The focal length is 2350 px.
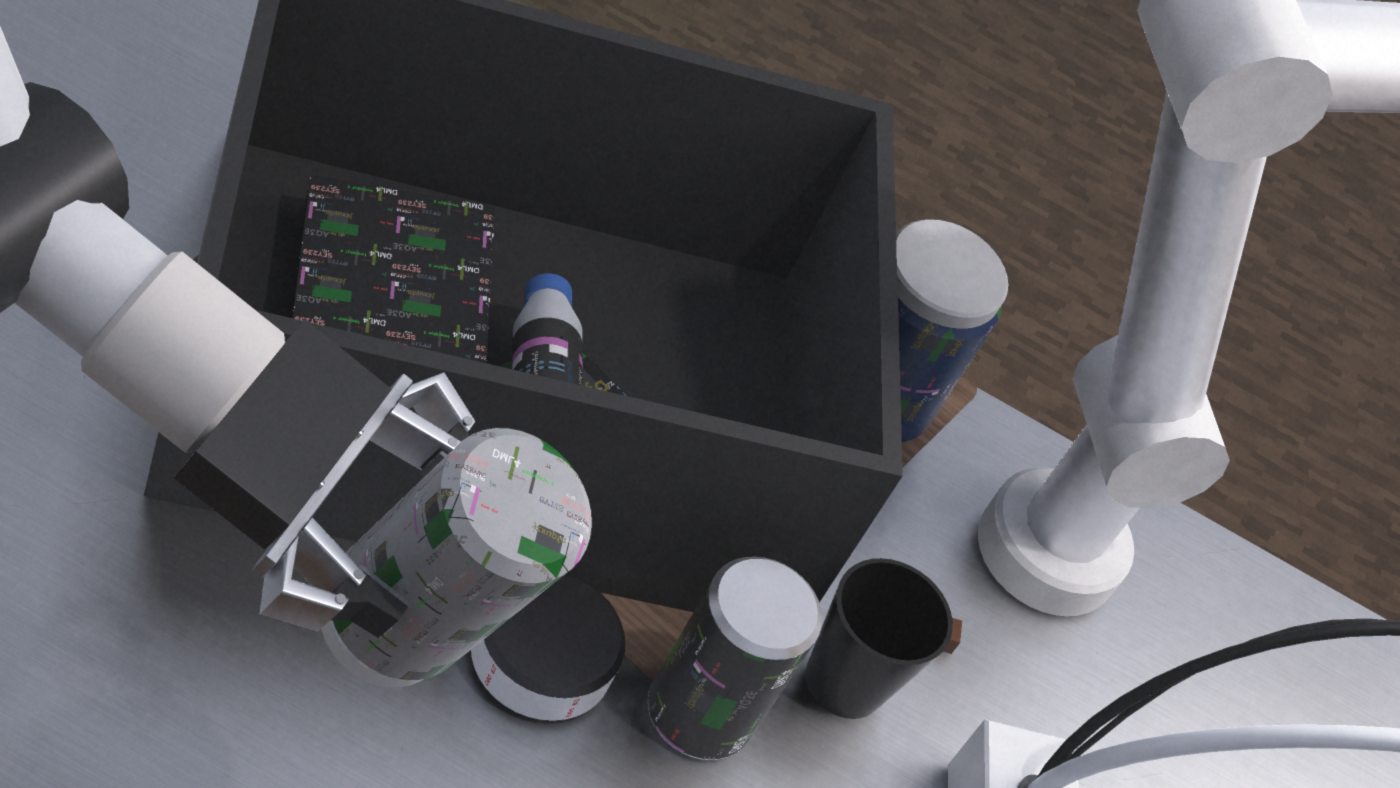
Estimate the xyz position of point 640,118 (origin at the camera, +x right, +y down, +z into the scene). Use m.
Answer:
(-0.038, -0.176, 1.506)

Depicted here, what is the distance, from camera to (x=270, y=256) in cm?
148.4

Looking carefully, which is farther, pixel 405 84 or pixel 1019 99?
pixel 1019 99

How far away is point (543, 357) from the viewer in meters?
1.399

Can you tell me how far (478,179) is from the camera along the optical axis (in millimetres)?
1553

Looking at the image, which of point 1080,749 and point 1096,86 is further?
point 1096,86

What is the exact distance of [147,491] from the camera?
1.348 m

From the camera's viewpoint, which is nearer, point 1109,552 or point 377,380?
point 377,380

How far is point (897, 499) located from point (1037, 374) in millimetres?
1316

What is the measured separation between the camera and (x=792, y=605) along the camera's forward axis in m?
1.295

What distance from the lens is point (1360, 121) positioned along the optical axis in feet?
10.933

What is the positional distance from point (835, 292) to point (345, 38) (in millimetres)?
345

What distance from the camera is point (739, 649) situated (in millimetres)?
1273

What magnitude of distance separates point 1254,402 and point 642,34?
0.890 m

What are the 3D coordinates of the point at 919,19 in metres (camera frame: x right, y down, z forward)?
(0.295, -0.503, 3.157)

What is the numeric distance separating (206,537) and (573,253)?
34.5 cm

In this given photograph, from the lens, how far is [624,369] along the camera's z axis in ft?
4.989
